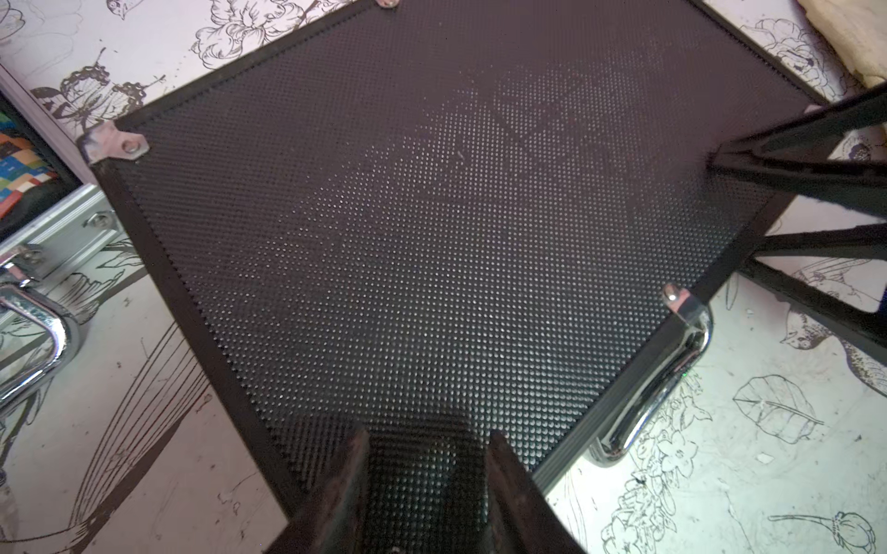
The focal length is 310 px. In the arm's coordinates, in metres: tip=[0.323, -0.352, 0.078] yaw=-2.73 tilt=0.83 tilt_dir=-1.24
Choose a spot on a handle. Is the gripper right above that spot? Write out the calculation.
Handle: pixel (611, 445)
Going straight down, the gripper lands at: (428, 445)
Error right in the picture ~ 0.096 m
Error up in the picture ~ -0.008 m
Picture right, in the arm's axes = (cos(yaw), sin(yaw)) = (cos(-2.73), sin(-2.73)) = (-0.916, -0.400)
Picture up, in the arm's axes = (-sin(yaw), cos(yaw)) = (0.400, -0.916)
Move = error right * picture right + error up * picture up = 0.096 * (-0.916, -0.400) + (-0.008) * (0.400, -0.916) = (-0.091, -0.031) m
New position = tip + move = (0.323, -0.352) + (-0.091, -0.031) = (0.232, -0.383) m
Distance to move = sqrt((-0.091)**2 + (-0.031)**2) = 0.096 m
Lined up (within 0.02 m)? 0.096 >= 0.02, so no
